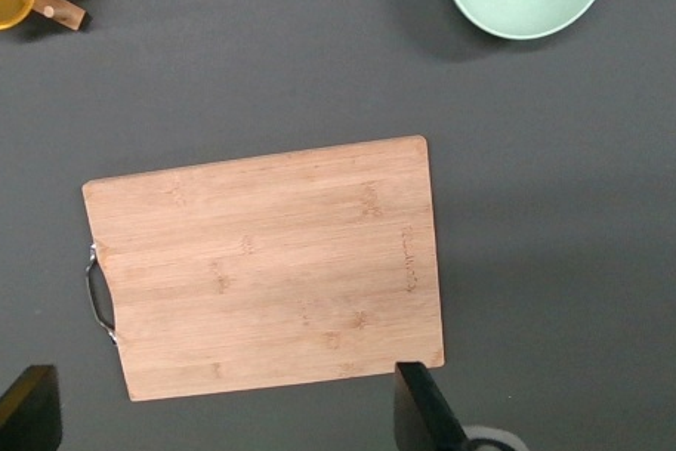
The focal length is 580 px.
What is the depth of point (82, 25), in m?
0.529
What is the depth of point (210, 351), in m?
0.585
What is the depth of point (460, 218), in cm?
55.9
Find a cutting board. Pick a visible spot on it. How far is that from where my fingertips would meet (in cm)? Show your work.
Where the fingertips would meet: at (228, 400), depth ≈ 16.4 cm
Cutting board: at (271, 269), depth ≈ 56.2 cm
Ahead = object depth - fingertip depth = 56.2 - 16.4 = 39.8 cm
Right of the fingertips ≈ 1.7 cm
Down from the fingertips ≈ 2.2 cm
Distance = √(ahead² + right² + down²) = √(39.8² + 1.7² + 2.2²) = 39.9 cm
